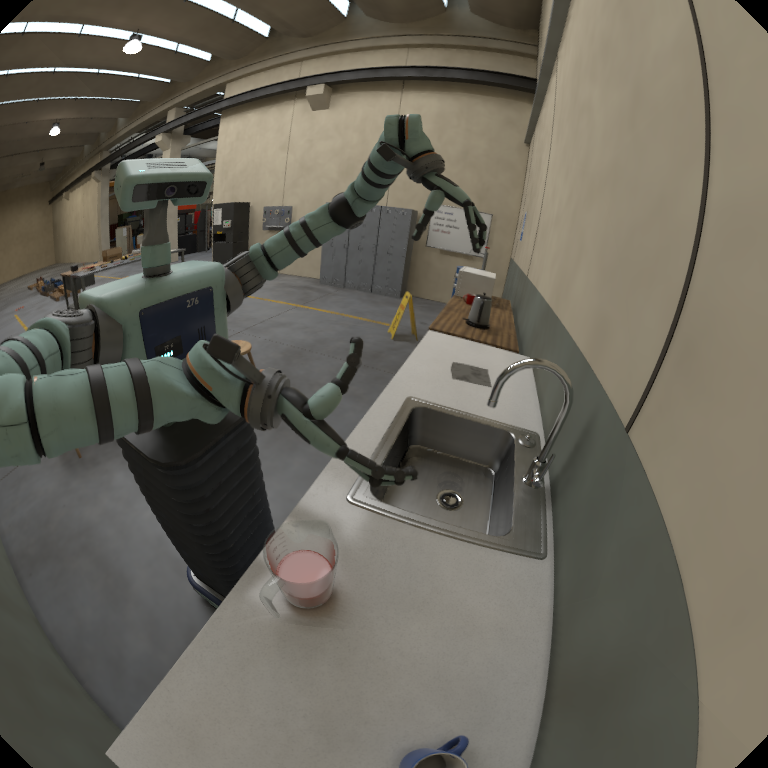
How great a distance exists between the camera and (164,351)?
1.640ft

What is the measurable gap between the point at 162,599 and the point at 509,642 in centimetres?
152.3

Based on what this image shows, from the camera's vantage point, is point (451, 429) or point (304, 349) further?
point (304, 349)

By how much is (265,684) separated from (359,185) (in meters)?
0.93

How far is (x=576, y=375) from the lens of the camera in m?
0.84

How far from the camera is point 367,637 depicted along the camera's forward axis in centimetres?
42.4

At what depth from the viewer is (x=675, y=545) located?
0.24 m

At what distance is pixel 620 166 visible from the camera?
1.910 ft

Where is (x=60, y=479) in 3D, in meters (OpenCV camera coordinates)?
(-2.310, 0.682, 1.302)

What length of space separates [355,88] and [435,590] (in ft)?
25.89

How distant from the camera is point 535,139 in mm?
3272

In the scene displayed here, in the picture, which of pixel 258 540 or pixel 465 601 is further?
pixel 258 540

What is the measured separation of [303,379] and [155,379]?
277.4 centimetres

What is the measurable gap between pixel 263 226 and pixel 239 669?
8264 mm

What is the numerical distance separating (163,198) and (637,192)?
103.3cm

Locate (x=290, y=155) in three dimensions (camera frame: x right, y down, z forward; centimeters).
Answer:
(-217.8, -532.3, 573.3)

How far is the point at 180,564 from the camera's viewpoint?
1.18 metres

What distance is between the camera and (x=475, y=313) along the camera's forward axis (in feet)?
6.80

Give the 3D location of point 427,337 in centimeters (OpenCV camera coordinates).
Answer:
(24.1, -25.7, 171.3)

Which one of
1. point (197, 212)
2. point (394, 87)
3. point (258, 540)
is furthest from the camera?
point (197, 212)

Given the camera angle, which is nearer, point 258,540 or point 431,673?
point 431,673

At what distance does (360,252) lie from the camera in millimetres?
5884

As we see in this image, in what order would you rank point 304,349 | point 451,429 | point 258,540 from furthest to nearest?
1. point 304,349
2. point 451,429
3. point 258,540
